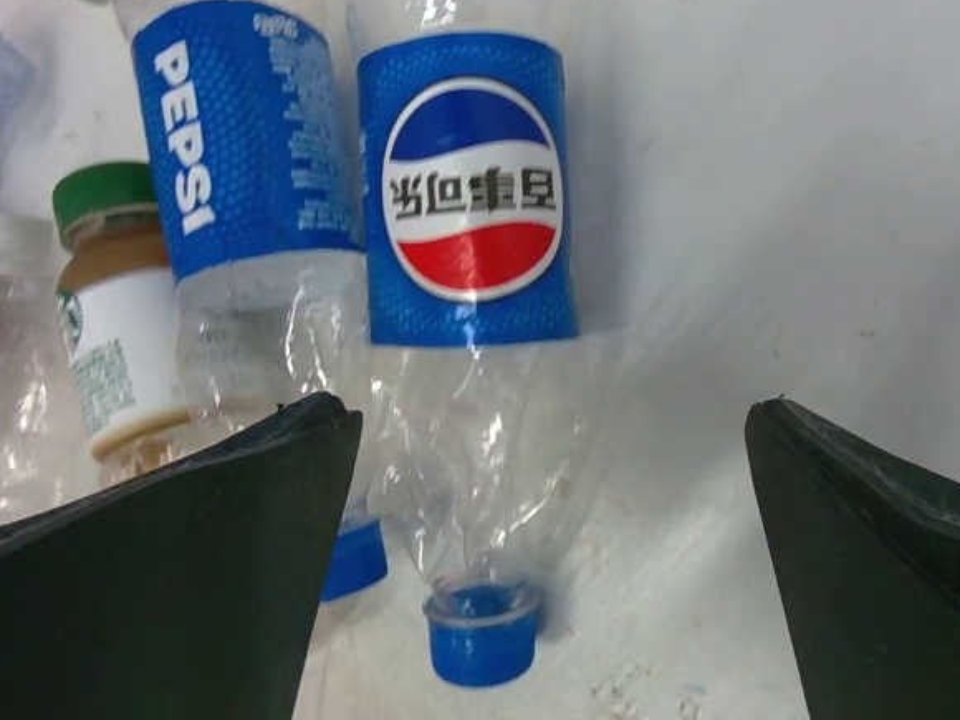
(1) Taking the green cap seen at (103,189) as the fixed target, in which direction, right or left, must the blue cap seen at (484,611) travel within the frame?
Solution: Left.
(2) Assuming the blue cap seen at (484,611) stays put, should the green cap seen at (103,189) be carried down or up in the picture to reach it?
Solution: Down.
